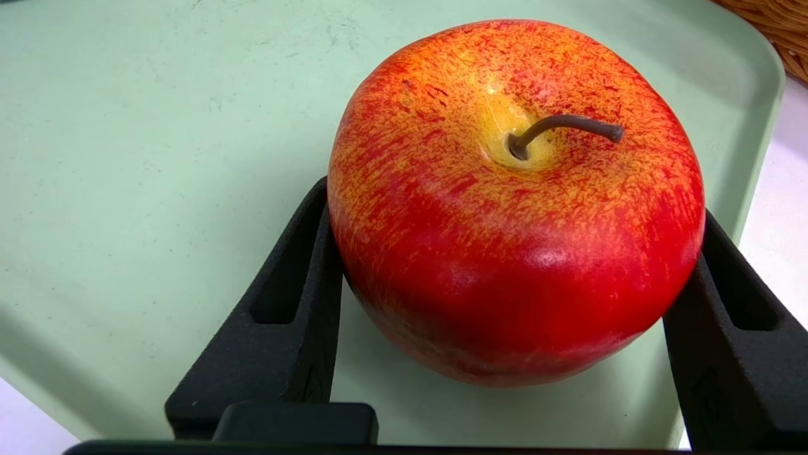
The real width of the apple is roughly 0.07 m.
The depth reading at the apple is 0.07 m.
